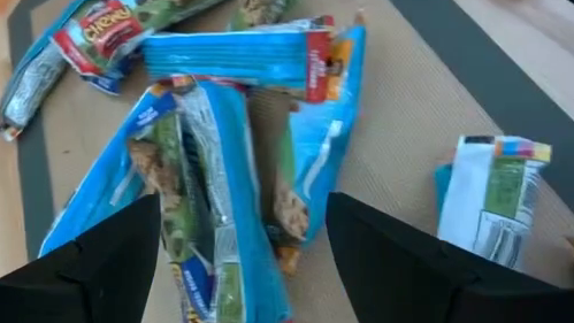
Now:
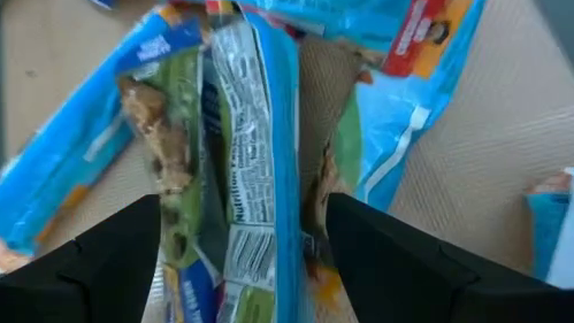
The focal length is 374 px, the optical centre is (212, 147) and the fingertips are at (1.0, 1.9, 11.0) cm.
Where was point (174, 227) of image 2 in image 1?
[173, 233]
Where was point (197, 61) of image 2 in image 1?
[175, 119]
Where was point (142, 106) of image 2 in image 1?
[143, 156]
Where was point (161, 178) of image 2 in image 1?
[160, 202]
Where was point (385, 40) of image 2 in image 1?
[300, 80]
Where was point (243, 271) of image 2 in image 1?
[223, 255]
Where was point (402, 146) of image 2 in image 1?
[324, 150]
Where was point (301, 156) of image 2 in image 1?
[258, 170]
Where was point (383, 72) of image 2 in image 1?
[307, 102]
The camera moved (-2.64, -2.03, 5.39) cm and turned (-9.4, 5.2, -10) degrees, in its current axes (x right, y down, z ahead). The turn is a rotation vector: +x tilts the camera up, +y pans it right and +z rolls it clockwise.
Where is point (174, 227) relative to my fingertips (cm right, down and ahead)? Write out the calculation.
Same point in image 1: (173, 233)
Lens distortion: small
Without the rotation = (173, 233) rotated by (9.4, -5.2, 10) degrees = (131, 160)
Shift in y = 160 - 227 = -67 px
Pixels from centre = 160 - 147 = 13 px
Depth = (focal length * move down - pixels from centre * move ahead) / shift = (374 * (-2.03) - 13 * 5.39) / (-67) = (-759.22 - 70.07) / (-67) = -829.29 / (-67) = 12.4 cm
Right of the camera = (x - centre x) * depth / focal length = (174 - 212) * 12.4 / 374 = -1.3 cm
Down from the camera = (y - centre y) * depth / focal length = (227 - 147) * 12.4 / 374 = 2.7 cm
From the fingertips = (right, down, depth) - fingertips = (-1.3, 2.7, 12.4) - (1.0, 1.9, 11.0) = (-2.3, 0.8, 1.4) cm
Is that point where the fingertips would close? maybe
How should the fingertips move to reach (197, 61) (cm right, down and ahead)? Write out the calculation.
Same point in image 1: (175, 119)
Lens distortion: small
Without the rotation = (175, 119) rotated by (9.4, -5.2, 10) degrees = (150, 46)
Shift in x = 150 - 197 = -47 px
Pixels from centre = 150 - 212 = -62 px
Depth = (focal length * move right - pixels from centre * move ahead) / shift = (374 * (-2.64) - (-62) * 5.39) / (-47) = (-987.36 - (-334.18)) / (-47) = -653.18 / (-47) = 13.9 cm
Right of the camera = (x - centre x) * depth / focal length = (197 - 212) * 13.9 / 374 = -0.6 cm
Down from the camera = (y - centre y) * depth / focal length = (61 - 147) * 13.9 / 374 = -3.2 cm
From the fingertips = (right, down, depth) - fingertips = (-0.6, -3.2, 13.9) - (1.0, 1.9, 11.0) = (-1.6, -5.1, 2.9) cm
Is that point where the fingertips would close? no
